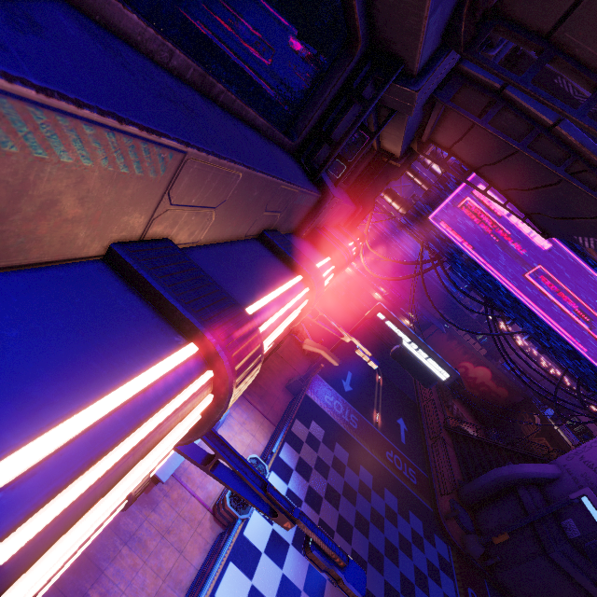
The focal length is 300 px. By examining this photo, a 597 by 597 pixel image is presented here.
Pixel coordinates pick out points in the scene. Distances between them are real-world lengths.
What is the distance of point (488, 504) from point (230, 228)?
26.4 metres

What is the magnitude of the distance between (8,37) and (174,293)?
3.09 feet

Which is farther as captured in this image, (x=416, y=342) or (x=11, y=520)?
(x=416, y=342)

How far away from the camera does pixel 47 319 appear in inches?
41.2

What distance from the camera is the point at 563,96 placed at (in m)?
8.09

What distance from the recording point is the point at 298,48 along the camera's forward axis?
2648mm

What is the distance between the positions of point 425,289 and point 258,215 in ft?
46.8

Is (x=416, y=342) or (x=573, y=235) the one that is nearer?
(x=573, y=235)

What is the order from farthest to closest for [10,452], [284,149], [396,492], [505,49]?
[396,492] → [505,49] → [284,149] → [10,452]

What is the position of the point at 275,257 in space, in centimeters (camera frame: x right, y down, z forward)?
(-23, -41, 305)

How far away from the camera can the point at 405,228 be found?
16172 mm

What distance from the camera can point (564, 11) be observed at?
260 cm

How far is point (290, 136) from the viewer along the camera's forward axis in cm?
352

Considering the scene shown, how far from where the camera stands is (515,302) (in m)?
13.8

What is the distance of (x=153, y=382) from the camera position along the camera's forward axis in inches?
44.8

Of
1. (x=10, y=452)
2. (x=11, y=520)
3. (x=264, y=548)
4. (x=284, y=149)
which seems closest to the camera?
(x=11, y=520)

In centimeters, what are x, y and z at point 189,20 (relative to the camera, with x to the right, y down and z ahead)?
(-62, -159, 170)

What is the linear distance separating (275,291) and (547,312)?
52.0ft

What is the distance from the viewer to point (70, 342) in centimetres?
104

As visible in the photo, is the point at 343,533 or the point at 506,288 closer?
the point at 343,533

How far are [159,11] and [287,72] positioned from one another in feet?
4.88

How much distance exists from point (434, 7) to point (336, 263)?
9.45ft

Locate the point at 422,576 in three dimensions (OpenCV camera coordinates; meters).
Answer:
(5.74, 12.93, 13.86)
